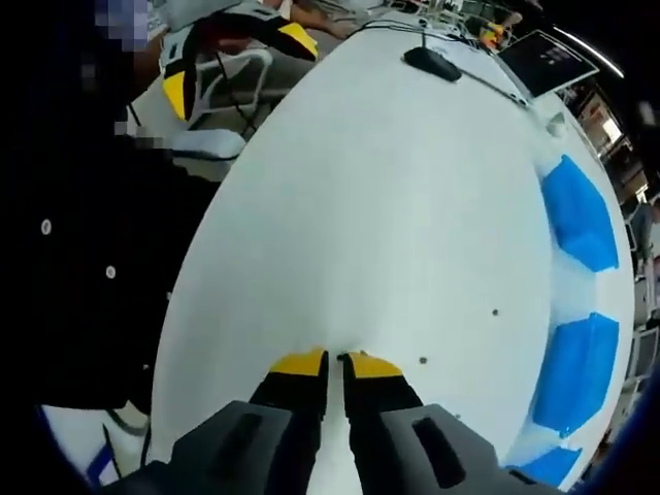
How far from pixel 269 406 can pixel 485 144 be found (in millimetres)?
293

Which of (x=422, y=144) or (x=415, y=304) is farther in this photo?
(x=422, y=144)

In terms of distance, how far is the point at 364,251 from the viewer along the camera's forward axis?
0.142 meters

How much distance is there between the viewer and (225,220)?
14.7 centimetres

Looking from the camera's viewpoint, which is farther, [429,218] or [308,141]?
[308,141]

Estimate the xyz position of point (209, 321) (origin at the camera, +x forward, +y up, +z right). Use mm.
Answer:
(125, -48, -85)

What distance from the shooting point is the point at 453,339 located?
12.4 centimetres

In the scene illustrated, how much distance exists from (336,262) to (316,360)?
65mm

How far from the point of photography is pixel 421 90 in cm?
21.3

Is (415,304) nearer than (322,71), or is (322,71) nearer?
(415,304)

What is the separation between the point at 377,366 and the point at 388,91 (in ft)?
0.901

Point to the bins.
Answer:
(578,215)

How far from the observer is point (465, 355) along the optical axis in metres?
0.121

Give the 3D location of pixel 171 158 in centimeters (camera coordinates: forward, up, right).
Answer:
(27.8, 16.1, -28.6)

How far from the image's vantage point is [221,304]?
129 millimetres

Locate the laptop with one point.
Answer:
[547,60]

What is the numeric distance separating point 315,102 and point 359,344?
0.228 m

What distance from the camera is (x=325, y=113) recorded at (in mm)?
185

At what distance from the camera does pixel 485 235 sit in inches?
5.87
